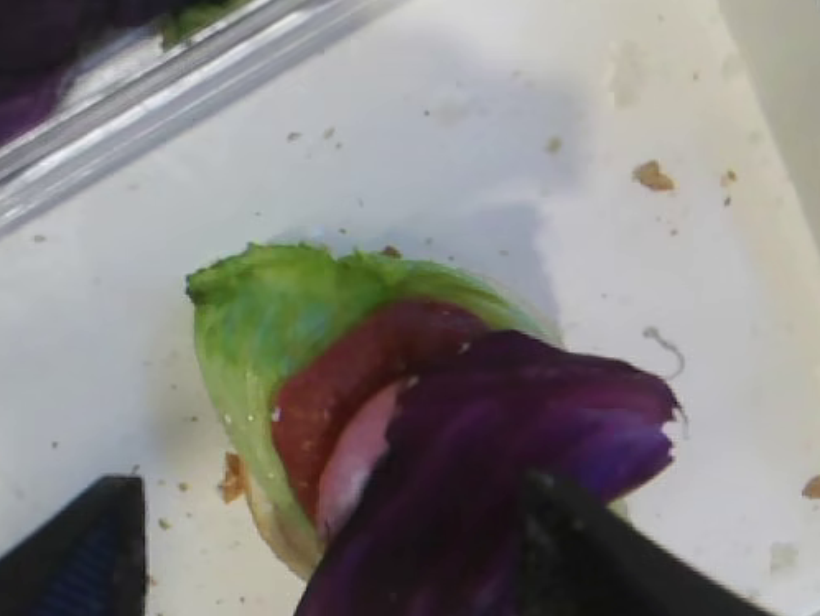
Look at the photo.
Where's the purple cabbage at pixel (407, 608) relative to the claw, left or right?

Right.

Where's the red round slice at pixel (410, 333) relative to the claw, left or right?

Right.

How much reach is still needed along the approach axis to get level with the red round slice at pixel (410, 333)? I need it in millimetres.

69 millimetres.

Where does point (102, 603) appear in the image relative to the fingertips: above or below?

Below.

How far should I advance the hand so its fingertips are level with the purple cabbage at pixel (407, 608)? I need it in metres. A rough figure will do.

0.02 metres.

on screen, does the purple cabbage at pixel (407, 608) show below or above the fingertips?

Below.

